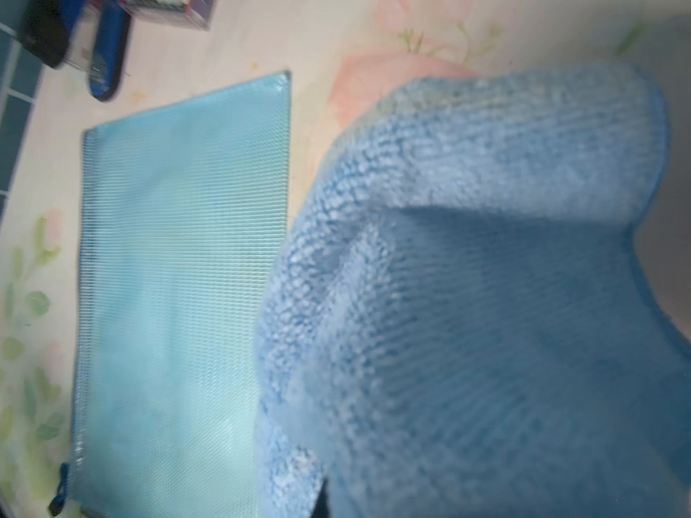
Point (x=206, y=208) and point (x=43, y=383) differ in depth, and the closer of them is point (x=206, y=208).
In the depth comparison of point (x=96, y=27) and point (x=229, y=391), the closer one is point (x=229, y=391).
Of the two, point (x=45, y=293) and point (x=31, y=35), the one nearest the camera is point (x=31, y=35).
